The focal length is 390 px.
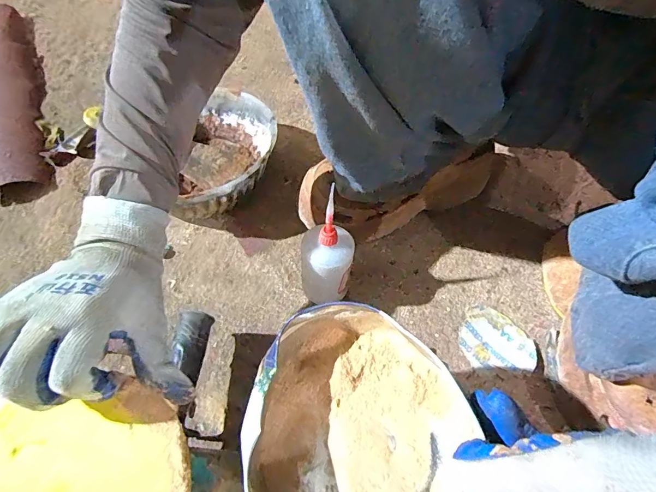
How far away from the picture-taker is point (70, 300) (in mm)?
234

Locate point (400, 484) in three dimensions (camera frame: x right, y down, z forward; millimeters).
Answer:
(47, 155, 255)

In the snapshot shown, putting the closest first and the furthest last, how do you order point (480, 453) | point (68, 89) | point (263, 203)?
1. point (480, 453)
2. point (263, 203)
3. point (68, 89)

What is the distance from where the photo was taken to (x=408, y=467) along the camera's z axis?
0.26 m

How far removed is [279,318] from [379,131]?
9.43 inches

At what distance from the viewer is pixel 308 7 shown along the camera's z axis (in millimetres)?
196

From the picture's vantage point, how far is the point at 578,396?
373 millimetres

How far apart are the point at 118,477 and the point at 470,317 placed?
1.140 feet

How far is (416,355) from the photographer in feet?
0.97

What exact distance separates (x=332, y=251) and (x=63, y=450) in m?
0.25

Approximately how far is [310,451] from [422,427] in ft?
0.27

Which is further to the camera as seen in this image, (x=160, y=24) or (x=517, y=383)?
(x=517, y=383)

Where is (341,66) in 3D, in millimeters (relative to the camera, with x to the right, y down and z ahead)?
(8, -103, 224)

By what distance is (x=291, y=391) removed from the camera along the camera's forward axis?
0.30 metres

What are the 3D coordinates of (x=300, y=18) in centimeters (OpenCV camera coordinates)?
(-1.4, -11.9, 20.6)

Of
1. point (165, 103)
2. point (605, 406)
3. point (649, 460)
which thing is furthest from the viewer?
point (605, 406)

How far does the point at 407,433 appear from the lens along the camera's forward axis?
0.890 ft

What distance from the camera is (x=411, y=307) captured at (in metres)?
0.45

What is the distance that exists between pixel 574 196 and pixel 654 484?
0.47 m

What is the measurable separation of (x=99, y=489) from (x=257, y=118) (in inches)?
17.57

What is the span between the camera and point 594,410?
35.6 centimetres

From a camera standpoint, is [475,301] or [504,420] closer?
[504,420]

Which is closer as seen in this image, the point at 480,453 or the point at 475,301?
the point at 480,453
